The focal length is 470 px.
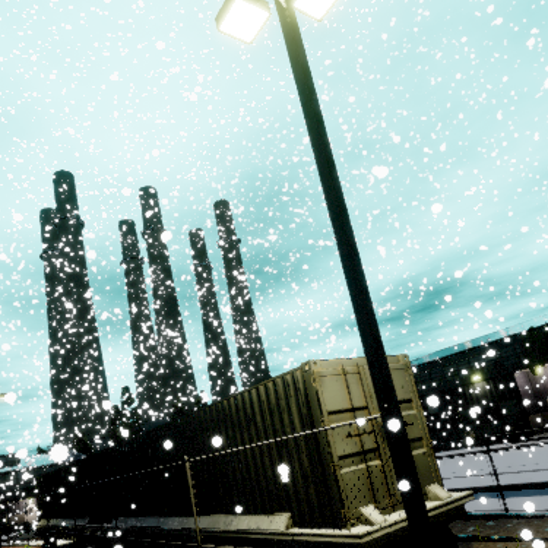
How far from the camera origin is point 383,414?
16.8 ft

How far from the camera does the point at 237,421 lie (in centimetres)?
921

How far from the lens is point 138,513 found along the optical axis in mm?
13180

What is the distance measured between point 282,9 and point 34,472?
73943 millimetres

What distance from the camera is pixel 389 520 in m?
6.63

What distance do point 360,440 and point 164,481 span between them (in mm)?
6889

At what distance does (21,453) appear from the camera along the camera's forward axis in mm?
4637

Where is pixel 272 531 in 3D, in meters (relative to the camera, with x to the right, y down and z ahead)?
(-0.03, 4.58, 7.65)

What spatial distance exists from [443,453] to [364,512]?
35262 millimetres

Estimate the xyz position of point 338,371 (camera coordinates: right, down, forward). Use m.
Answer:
(1.08, 1.73, 7.83)

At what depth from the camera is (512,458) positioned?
27.1 m

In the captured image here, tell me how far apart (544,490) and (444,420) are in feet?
80.1

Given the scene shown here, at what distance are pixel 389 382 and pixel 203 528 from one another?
6.70 m

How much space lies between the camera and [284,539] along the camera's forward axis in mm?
7367

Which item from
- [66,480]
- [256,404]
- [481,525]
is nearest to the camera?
[256,404]

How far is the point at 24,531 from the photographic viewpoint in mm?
41292

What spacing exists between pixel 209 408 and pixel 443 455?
3166cm

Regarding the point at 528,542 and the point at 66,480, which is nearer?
the point at 528,542

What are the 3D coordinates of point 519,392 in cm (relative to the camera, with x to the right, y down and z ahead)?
(1876, 939, 3558)

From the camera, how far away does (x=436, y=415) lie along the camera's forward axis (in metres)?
40.8

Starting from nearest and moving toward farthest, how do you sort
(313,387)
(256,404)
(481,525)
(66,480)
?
1. (313,387)
2. (256,404)
3. (481,525)
4. (66,480)

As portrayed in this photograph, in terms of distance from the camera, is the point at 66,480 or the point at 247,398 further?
the point at 66,480
